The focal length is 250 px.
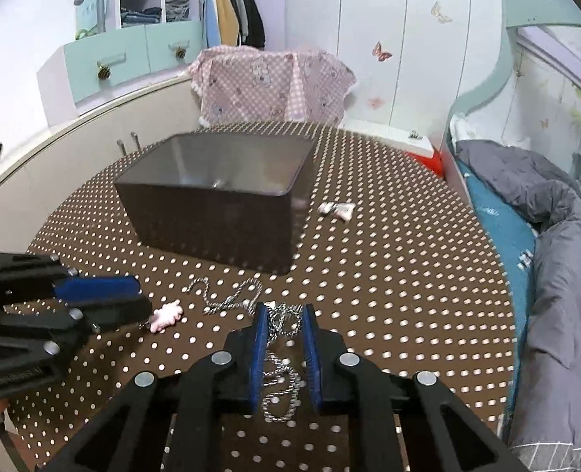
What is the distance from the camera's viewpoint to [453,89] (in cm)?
111.9

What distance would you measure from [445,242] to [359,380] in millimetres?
193

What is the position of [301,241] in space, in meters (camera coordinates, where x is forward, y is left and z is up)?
(0.205, -0.009, -0.005)

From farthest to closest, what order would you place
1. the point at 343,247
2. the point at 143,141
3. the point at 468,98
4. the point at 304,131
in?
the point at 468,98 → the point at 143,141 → the point at 304,131 → the point at 343,247

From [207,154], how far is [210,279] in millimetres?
127

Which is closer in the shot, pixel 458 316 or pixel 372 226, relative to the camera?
pixel 458 316

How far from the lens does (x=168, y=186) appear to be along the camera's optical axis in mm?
146

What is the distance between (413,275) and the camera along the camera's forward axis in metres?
0.18

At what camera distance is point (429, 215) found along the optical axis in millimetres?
238

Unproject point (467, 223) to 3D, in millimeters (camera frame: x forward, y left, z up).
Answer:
(233, -197, 16)

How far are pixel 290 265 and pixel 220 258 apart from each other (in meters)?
0.05

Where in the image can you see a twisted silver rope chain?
(275,360)

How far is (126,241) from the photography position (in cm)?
20.3

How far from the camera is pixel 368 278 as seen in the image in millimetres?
177

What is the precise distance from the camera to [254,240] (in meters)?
0.16

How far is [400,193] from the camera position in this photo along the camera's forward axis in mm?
263

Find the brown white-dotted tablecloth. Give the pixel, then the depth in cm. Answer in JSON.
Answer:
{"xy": [386, 309], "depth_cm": 15.7}

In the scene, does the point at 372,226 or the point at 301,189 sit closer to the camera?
the point at 301,189

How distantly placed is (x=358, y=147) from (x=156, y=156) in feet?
0.89
